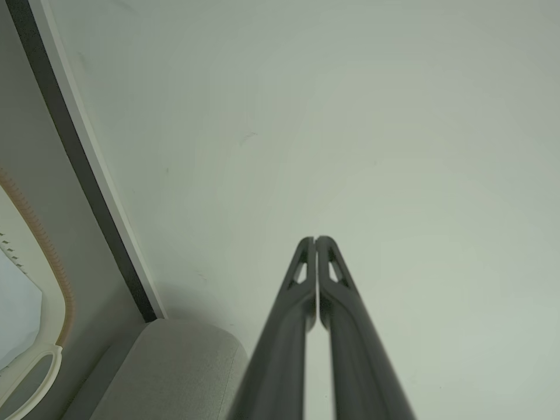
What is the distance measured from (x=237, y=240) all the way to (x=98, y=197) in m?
0.31

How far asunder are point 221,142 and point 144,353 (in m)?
0.49

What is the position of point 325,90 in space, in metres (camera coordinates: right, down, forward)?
(0.080, -0.208, 0.499)

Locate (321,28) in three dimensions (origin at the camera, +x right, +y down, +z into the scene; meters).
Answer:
(0.066, -0.289, 0.456)

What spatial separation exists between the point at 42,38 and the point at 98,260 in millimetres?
442

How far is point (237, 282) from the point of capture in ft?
2.43

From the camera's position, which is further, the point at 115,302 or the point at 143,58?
the point at 115,302

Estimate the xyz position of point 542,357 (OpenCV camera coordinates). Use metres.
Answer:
(0.796, 0.449, 0.739)

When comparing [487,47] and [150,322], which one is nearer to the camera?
[487,47]

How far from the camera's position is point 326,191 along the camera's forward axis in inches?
23.22

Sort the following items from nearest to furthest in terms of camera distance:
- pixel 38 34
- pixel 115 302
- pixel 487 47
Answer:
pixel 487 47 → pixel 38 34 → pixel 115 302

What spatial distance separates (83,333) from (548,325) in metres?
1.16

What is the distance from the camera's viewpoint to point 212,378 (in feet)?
1.95

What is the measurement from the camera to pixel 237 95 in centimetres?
52.1

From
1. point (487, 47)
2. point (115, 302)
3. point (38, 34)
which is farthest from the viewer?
point (115, 302)

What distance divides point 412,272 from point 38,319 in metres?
0.72

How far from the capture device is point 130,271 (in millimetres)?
754

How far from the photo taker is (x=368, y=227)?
24.43 inches

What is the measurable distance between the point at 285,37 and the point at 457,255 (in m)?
0.58

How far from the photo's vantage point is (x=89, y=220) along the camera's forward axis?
660mm

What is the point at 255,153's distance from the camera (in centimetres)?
56.9

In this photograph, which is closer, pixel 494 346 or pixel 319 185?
pixel 319 185

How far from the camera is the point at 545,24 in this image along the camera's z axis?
1.326 feet
